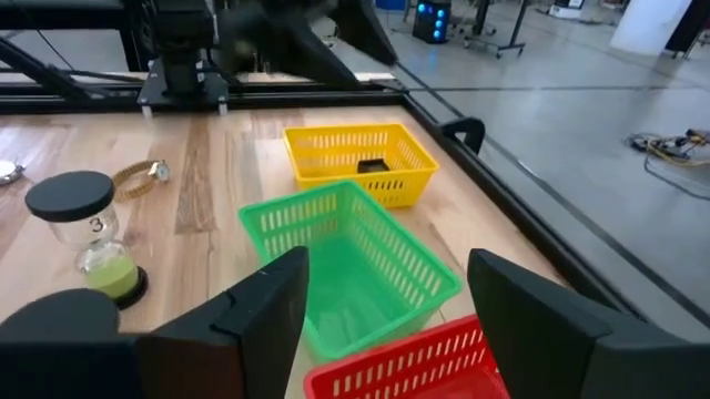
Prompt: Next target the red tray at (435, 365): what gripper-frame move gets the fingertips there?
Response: 1.7 inches to the right, 5.0 inches down and 3.4 inches forward

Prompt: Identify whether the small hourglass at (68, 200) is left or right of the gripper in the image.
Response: left

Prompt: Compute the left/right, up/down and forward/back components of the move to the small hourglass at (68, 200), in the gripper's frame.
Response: 7.4 inches to the left, 0.9 inches down and 4.4 inches forward

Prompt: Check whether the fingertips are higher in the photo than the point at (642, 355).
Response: yes

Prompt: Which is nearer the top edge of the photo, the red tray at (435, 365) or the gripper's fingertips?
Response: the gripper's fingertips

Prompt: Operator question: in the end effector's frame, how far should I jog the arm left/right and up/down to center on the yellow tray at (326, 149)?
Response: 1.8 inches to the left and 1.6 inches down

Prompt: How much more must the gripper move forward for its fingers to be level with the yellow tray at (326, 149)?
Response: 13.5 inches

